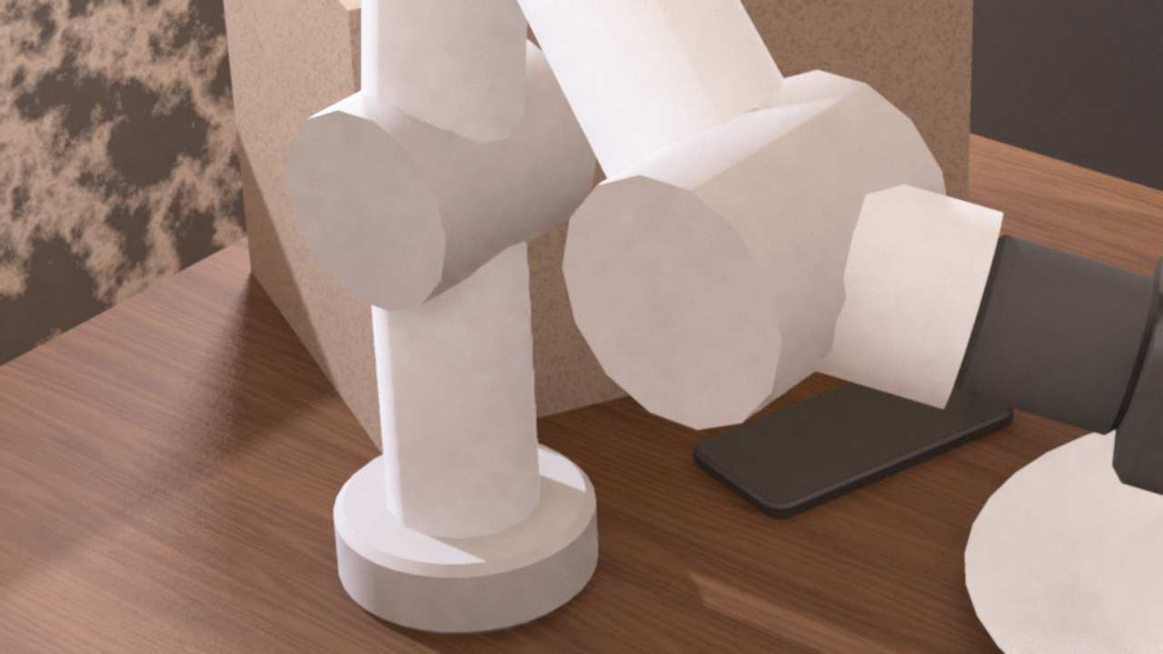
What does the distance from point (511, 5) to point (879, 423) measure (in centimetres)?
32.4

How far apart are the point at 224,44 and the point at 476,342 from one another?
0.59 metres

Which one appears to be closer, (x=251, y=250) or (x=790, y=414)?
(x=790, y=414)

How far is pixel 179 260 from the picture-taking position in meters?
1.82

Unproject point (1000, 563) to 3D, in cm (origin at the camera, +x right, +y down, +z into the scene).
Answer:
(17.5, 9.9, 130.4)

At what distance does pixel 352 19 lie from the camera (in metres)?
1.32

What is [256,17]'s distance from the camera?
1.46 meters

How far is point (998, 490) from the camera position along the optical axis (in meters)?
1.35

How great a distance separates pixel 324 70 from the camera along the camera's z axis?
1371 millimetres

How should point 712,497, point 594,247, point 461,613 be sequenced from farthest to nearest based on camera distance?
point 712,497, point 461,613, point 594,247

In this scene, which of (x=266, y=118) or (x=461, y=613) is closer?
(x=461, y=613)

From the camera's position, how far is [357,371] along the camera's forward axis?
4.702 feet

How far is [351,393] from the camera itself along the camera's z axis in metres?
1.45

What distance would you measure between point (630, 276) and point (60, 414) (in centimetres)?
56.9

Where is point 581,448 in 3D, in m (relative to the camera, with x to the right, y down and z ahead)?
(0.000, 0.055, 1.423)

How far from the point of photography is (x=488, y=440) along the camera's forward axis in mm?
1277

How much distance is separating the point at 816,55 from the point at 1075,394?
0.48 meters
